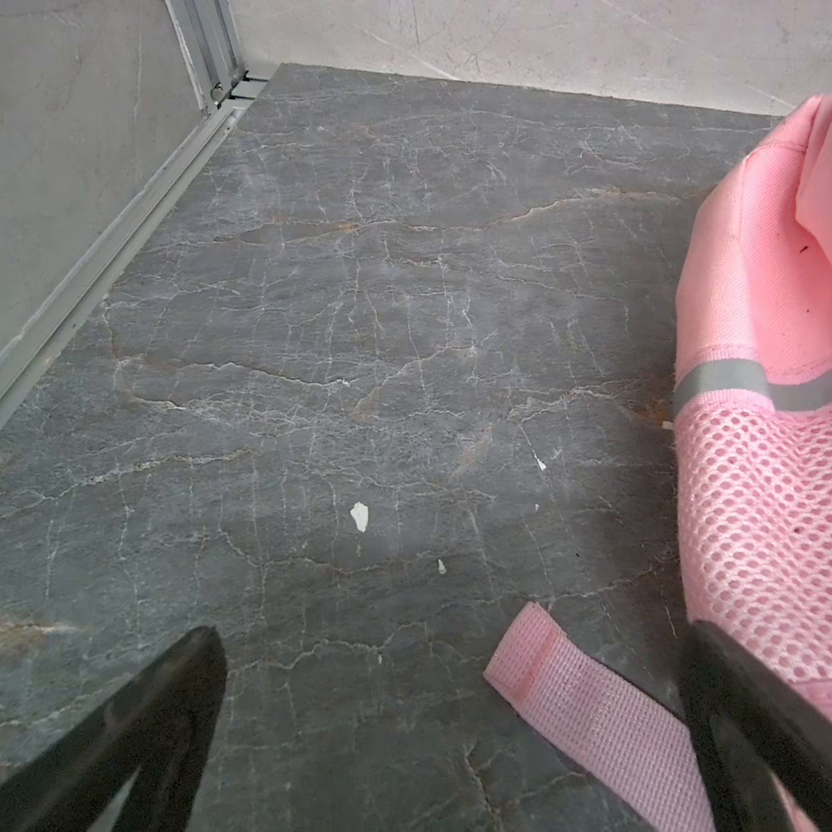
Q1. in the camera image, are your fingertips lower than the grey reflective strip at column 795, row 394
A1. yes

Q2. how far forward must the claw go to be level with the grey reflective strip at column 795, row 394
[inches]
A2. 2.3

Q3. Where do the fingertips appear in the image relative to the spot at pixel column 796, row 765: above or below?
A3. above

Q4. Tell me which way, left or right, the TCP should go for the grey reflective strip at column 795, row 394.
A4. right

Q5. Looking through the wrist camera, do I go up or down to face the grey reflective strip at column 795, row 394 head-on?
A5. up

